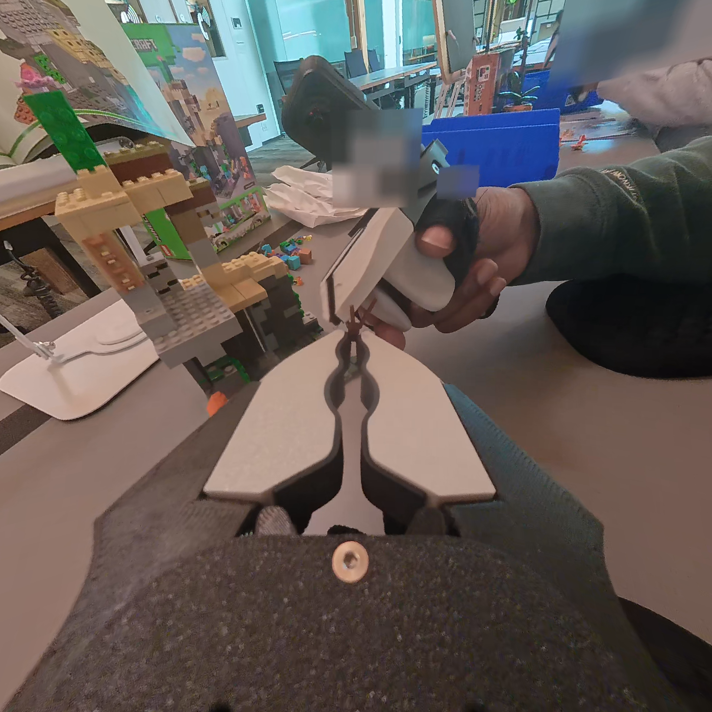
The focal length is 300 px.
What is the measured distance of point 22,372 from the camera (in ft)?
1.080

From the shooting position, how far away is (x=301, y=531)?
178 millimetres

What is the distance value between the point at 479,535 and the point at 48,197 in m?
0.395

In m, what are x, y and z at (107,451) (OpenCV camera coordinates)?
(-0.204, 0.078, 0.245)

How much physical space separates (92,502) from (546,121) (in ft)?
2.901

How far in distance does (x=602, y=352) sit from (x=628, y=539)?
0.458ft

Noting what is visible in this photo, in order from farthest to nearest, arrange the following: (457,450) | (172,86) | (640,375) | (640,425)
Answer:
(172,86) → (640,375) → (640,425) → (457,450)

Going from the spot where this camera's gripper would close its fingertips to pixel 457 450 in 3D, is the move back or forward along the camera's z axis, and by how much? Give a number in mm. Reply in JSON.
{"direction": "back", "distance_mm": 70}

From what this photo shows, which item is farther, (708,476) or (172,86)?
(172,86)

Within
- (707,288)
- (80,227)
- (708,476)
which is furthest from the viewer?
(707,288)

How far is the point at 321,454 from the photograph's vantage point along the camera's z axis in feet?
0.234

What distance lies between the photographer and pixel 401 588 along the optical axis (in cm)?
4.6

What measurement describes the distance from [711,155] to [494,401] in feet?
0.765

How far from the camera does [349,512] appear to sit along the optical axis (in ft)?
0.622

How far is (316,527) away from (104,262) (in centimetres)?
19.3

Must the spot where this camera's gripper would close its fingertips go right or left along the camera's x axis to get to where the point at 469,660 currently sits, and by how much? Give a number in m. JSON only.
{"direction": "right", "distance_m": 0.016}

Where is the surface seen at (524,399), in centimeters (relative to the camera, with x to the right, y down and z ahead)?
(13.1, 3.4, 23.1)

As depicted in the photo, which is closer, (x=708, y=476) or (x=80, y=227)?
(x=80, y=227)

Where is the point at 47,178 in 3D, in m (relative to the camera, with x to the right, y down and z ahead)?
(-0.256, -0.147, 0.248)

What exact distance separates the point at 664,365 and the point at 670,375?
0.40 inches

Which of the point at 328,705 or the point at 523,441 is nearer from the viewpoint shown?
the point at 328,705

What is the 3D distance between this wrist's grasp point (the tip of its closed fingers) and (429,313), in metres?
0.079

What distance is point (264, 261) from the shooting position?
23.4 centimetres

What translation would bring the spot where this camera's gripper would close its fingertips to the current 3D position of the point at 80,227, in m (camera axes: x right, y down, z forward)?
(-0.136, -0.055, 0.005)

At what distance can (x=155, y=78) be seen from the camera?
1.272 feet

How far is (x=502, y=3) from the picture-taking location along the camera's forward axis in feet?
13.192

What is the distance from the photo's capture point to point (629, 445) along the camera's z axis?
19.7 cm
